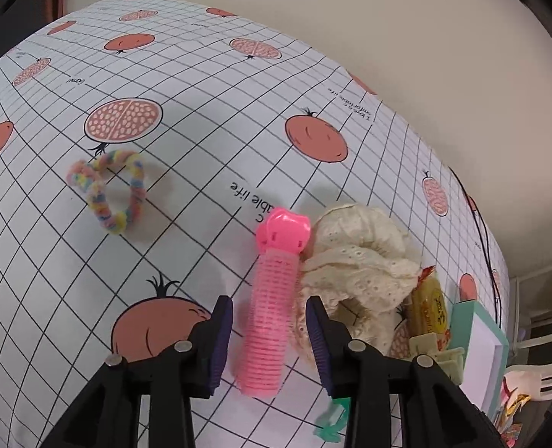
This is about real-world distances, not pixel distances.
Measured point to point, pixel [414, 245] and pixel [151, 277] are 239 millimeters apart.
Pixel [295, 170] sits 191 millimeters from the camera.
The distance separating pixel [326, 240] and pixel [433, 152] is roughly 339 millimeters.
In terms of distance to the camera, between pixel [115, 99] and pixel [433, 152] the larger belongs to pixel [433, 152].
